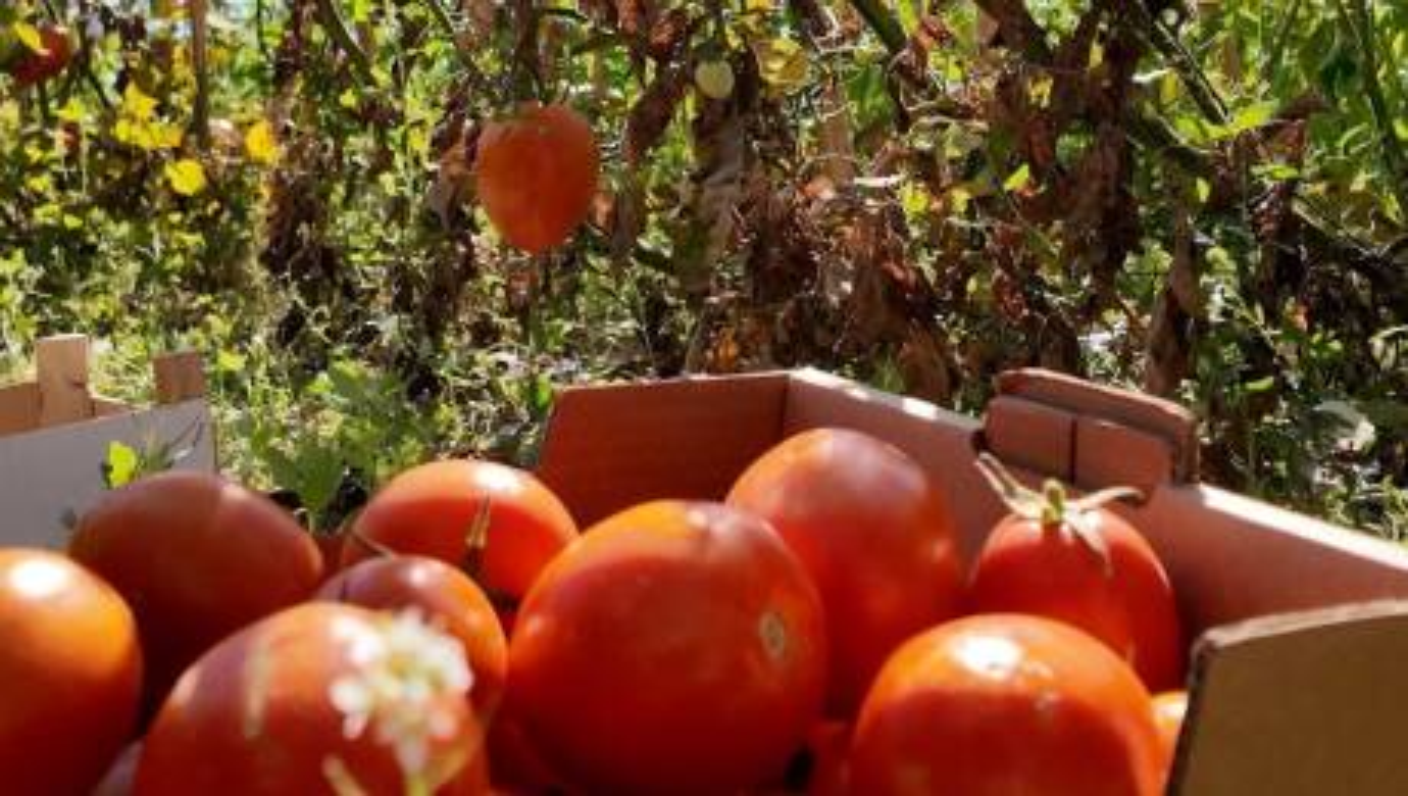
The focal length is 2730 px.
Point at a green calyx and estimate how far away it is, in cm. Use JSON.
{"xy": [1057, 506], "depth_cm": 85.1}
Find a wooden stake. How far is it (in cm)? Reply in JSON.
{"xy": [62, 378], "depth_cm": 137.5}
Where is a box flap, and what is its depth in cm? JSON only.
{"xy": [656, 442], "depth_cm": 104.6}
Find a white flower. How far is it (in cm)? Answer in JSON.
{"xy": [402, 687], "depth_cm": 55.9}
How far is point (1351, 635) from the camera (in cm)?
71.2
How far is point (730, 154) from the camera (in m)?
1.391
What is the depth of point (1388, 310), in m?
1.498
